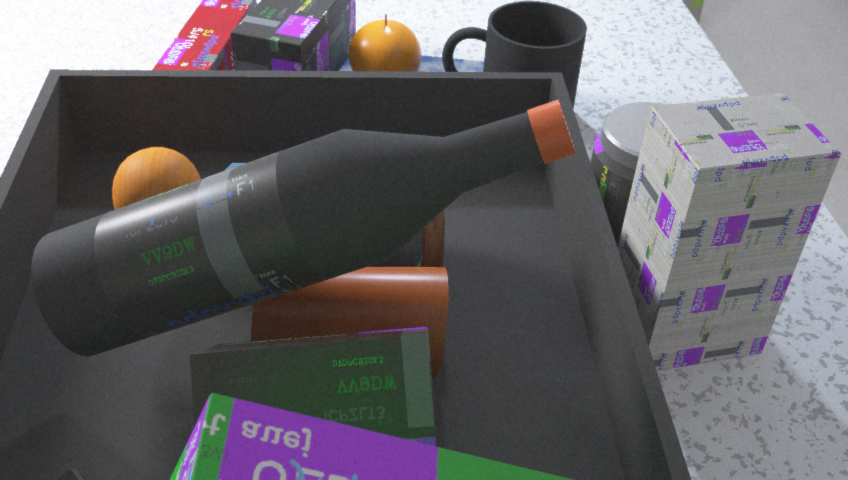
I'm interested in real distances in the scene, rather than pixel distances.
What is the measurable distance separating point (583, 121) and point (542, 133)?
0.369m

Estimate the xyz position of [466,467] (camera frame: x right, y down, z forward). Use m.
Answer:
(0.016, 0.086, 0.361)

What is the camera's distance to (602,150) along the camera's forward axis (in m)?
0.660

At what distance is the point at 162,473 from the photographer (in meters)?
0.548

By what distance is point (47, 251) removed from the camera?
53.2cm

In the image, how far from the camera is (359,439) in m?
0.351

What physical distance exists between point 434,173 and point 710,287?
7.88 inches

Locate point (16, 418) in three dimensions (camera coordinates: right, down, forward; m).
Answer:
(-0.244, 0.107, 0.574)

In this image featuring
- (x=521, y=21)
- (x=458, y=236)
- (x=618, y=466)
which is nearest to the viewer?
(x=618, y=466)

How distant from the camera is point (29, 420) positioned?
57.3 cm

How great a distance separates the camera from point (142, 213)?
52.3 centimetres

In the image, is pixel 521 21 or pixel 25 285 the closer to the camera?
pixel 25 285

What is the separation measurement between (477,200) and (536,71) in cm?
12.1

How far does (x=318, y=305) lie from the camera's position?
566mm

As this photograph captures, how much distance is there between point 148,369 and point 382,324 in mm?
159

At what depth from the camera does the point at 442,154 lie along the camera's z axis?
503 mm

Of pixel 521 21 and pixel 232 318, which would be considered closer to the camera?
pixel 232 318

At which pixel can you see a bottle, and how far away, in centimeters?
(270,227), 49.8 centimeters
